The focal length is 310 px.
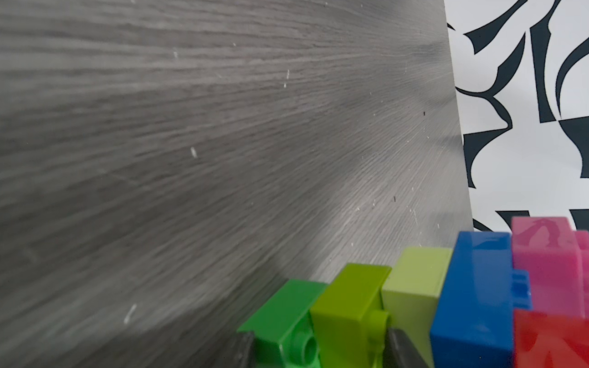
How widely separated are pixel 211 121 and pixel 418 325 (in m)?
0.078

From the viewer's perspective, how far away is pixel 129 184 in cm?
6.5

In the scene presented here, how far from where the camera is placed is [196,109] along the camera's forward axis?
80 millimetres

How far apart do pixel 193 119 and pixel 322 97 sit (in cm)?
6.9

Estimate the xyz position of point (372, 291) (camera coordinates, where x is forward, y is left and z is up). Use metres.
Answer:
(0.089, -0.023, -0.029)

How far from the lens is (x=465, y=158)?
603mm

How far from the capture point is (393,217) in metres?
0.201

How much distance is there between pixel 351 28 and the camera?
0.162m

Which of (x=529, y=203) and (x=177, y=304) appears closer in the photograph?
(x=177, y=304)

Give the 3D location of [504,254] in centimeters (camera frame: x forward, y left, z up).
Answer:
(9.4, -6.7, -2.1)

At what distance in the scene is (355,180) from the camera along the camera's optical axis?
157 mm

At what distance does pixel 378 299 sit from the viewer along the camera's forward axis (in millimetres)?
89

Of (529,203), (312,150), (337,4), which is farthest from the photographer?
(529,203)

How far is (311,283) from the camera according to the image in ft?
0.331

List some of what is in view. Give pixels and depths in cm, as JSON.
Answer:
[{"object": "green brick", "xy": [287, 353], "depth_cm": 7.9}]

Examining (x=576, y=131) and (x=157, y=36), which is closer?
(x=157, y=36)

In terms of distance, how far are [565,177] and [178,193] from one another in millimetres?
685

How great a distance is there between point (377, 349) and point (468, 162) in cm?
62.3
